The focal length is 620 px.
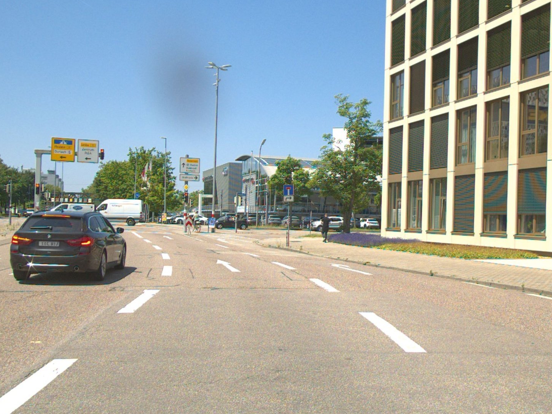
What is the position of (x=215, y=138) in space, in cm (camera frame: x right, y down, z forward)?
(-539, -586, 5526)

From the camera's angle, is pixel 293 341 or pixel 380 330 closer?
pixel 293 341

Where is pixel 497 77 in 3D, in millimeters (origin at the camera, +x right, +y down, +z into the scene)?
(11708, -6504, 32211)

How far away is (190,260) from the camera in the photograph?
20.3m

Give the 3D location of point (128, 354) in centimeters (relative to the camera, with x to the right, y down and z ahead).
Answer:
(-152, 146, 646)

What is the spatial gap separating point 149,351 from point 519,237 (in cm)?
2550

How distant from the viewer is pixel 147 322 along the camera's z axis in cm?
821

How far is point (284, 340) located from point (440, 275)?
11.4 m

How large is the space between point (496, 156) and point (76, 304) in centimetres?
2578

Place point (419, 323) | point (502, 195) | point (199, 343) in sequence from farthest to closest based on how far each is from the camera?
point (502, 195), point (419, 323), point (199, 343)

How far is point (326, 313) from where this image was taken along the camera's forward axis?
9.29 metres

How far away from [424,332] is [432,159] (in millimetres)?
30318

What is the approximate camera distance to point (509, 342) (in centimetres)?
726

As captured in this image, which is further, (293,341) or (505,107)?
(505,107)

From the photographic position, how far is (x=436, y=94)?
37076 mm

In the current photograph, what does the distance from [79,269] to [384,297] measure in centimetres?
611

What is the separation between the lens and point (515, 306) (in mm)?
10873

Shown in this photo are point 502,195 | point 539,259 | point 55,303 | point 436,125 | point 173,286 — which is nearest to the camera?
point 55,303

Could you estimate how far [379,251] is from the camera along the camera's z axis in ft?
96.8

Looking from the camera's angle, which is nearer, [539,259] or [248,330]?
[248,330]

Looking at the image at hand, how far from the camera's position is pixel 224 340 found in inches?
285

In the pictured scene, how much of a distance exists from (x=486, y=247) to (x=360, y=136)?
85.9 feet

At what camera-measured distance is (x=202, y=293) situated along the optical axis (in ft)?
37.2
